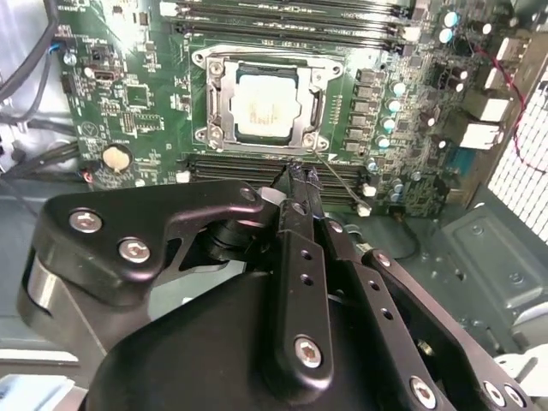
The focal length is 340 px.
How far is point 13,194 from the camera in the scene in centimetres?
28.1

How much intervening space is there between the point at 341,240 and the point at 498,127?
7.12 inches

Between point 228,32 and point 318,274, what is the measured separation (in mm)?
189

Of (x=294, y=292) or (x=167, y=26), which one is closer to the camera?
(x=294, y=292)

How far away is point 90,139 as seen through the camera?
0.854 ft

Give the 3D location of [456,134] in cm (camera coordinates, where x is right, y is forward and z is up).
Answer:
(13.2, 24.1, 4.9)

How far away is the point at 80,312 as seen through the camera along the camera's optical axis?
6.4 cm

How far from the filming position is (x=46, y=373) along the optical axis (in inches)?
6.70

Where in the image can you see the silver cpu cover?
(223, 103)

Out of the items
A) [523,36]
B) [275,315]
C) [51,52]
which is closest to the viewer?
[275,315]

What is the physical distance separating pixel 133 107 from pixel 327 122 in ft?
0.470

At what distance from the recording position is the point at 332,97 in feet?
0.798

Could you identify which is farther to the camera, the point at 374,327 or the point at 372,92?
the point at 372,92

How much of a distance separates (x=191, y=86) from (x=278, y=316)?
20.9 centimetres

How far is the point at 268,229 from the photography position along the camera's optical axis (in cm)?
11.4

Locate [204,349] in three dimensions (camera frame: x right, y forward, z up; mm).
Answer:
(-12, 61, -26)

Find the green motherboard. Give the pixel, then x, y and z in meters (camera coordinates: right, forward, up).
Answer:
(129,103), at (-0.104, 0.245, 0.073)

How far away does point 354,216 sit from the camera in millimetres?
298

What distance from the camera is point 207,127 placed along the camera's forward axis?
0.251 metres
